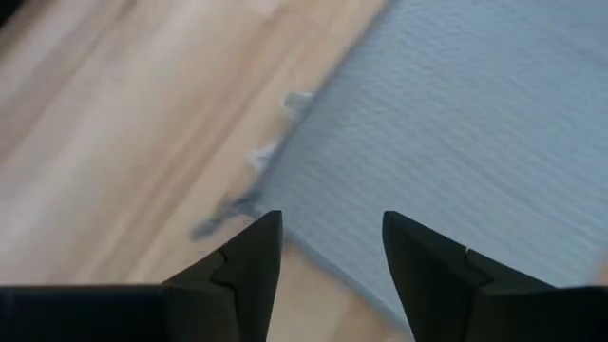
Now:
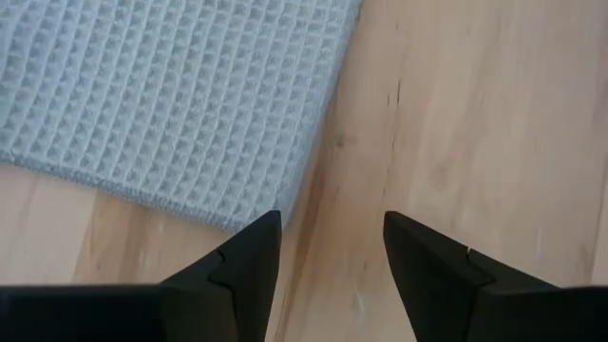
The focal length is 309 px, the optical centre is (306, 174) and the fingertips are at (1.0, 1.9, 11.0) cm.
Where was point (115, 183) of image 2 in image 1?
[368, 292]
